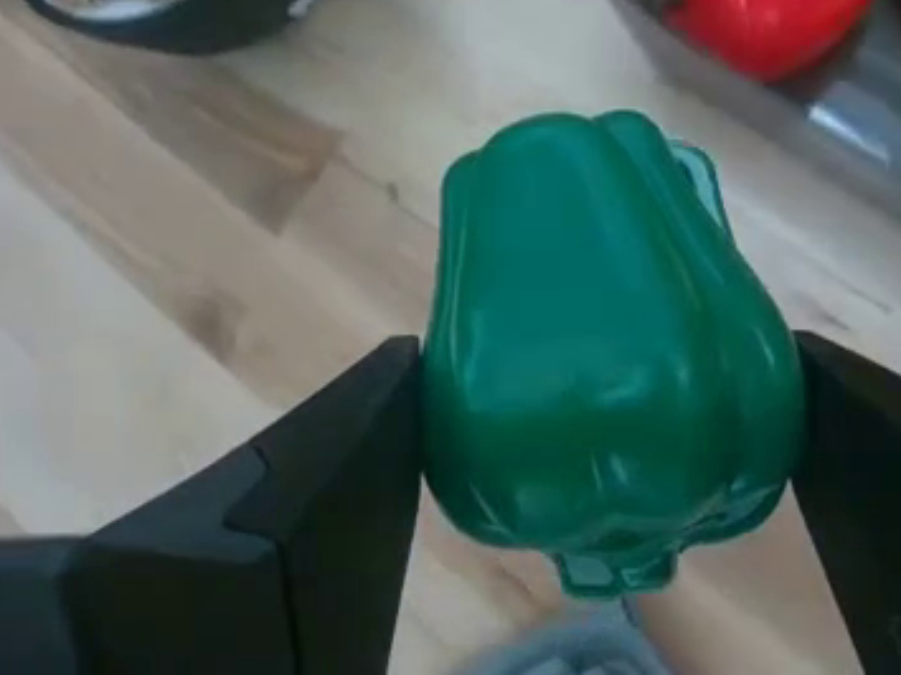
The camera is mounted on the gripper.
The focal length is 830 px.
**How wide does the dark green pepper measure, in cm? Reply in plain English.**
Best guess: 4.1 centimeters.

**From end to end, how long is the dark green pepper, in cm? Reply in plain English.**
Roughly 5.9 centimeters.

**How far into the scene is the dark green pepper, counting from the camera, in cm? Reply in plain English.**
8.3 centimeters, roughly.

